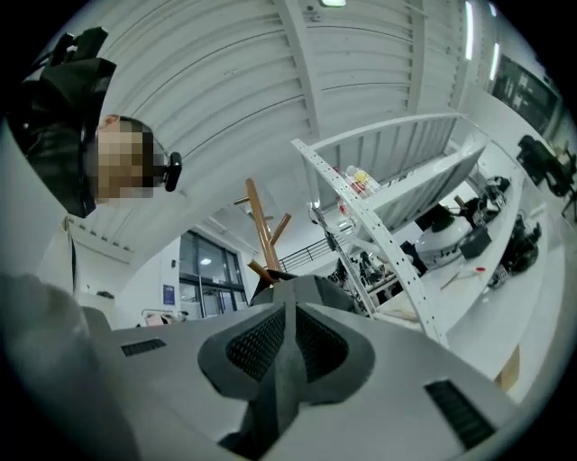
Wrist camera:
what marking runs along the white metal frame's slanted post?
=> it has a row of small dark holes along its length.
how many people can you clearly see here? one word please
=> one
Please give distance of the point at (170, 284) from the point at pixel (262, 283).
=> 3.25 metres.
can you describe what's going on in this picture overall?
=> it's a fisheye view of a bright, mostly white indoor space that looks like a workshop or lab, with a dark gripper sticking out at the bottom. a white metal frame shelf and a cluttered work surface are on the right. someone in dark clothes with a blurred-out face is at the upper left.
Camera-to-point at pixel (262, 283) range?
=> 0.28 metres.
